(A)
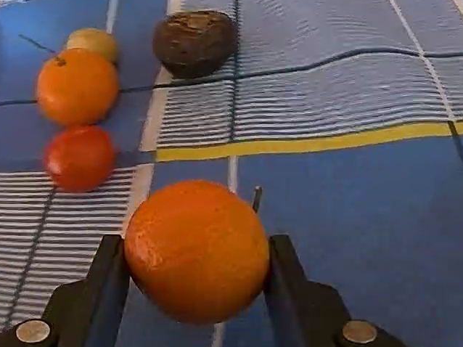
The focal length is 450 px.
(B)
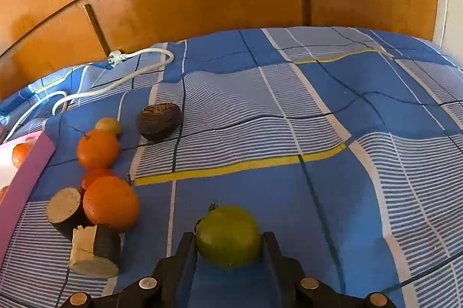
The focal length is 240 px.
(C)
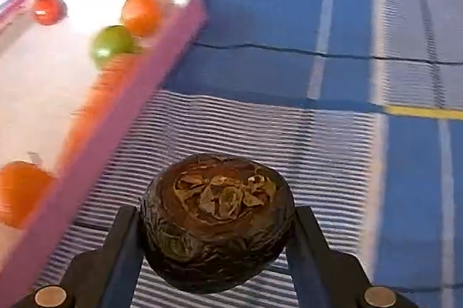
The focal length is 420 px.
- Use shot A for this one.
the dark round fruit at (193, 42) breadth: 43 mm.
